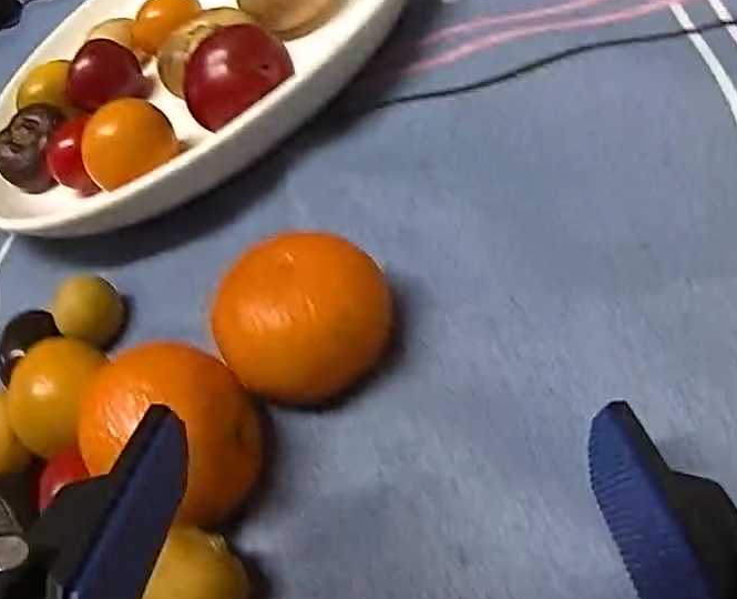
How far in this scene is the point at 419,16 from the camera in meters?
0.260

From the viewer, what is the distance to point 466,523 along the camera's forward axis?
14.0 centimetres

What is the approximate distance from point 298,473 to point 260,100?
13.0cm

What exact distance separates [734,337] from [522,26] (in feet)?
0.465

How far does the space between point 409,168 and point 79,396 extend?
120mm

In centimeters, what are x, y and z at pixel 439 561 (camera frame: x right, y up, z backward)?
(1.5, -5.6, -13.8)

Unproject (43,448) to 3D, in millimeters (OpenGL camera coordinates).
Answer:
(-95, -45, -182)

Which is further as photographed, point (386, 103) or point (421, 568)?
point (386, 103)

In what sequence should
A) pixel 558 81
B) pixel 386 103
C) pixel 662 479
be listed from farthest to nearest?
pixel 386 103, pixel 558 81, pixel 662 479

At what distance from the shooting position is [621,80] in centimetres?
19.1

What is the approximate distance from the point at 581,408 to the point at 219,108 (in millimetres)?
158

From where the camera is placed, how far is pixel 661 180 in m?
0.168

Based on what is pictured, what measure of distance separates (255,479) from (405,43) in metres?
0.172

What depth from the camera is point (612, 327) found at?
152 millimetres

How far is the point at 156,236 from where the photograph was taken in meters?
0.247

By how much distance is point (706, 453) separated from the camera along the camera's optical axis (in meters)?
0.126

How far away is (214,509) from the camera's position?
151 millimetres

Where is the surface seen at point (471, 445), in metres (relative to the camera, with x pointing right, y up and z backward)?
(0.023, -0.033, -0.150)

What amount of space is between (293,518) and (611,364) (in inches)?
3.25

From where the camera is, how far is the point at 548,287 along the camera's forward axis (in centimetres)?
16.5

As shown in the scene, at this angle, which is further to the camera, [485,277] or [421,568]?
[485,277]

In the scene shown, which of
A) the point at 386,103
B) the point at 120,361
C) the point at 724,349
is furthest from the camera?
the point at 386,103

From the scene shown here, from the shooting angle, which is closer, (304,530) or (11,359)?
(304,530)
